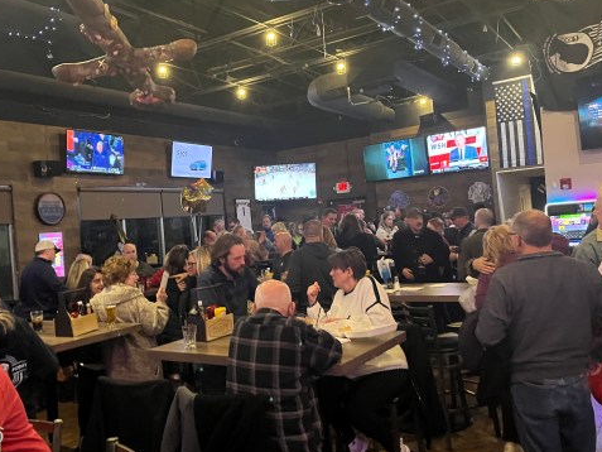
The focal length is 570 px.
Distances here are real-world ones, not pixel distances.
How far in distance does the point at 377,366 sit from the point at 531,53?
625 cm

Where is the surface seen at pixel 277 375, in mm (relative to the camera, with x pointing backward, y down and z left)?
(-2472, 643, 105)

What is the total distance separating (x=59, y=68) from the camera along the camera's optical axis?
16.4 ft

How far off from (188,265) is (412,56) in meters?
6.15

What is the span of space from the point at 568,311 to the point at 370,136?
10.5 meters

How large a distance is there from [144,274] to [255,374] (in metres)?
4.96

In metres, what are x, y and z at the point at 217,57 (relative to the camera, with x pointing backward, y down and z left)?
(-10.14, -3.02, 1.49)

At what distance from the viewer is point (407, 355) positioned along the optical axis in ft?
11.6

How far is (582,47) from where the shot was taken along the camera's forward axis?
615cm

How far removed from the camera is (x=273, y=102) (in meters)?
12.6

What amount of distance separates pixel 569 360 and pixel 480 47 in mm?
8873

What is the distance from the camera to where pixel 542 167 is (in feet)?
31.6

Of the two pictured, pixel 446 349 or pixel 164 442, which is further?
pixel 446 349

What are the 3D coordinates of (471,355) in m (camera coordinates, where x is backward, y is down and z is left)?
(-2.76, 0.61, -0.80)

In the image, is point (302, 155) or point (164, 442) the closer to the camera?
point (164, 442)

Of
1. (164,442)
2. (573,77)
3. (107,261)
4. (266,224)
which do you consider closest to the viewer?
(164,442)

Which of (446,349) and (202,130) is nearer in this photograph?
(446,349)

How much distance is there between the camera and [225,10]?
776 cm

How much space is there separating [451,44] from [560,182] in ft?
8.99

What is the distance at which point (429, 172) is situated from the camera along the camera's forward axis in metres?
11.7

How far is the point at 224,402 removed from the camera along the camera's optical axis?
2273mm

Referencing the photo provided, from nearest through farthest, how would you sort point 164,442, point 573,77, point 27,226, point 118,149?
point 164,442 < point 573,77 < point 27,226 < point 118,149

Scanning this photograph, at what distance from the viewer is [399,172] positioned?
12.1 m
